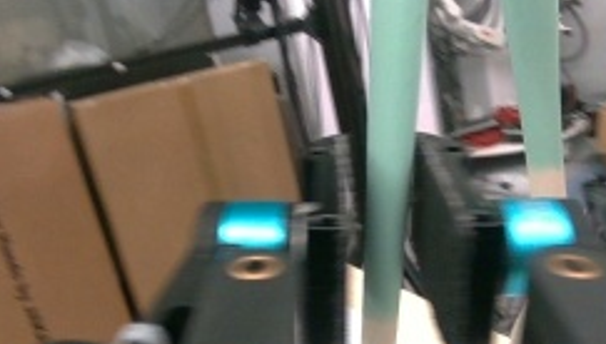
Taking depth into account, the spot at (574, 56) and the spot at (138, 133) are 2.61 m apart.
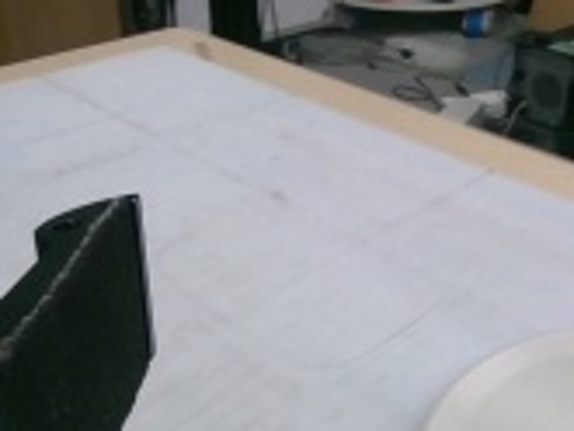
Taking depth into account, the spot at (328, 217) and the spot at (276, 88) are 0.22 m apart.
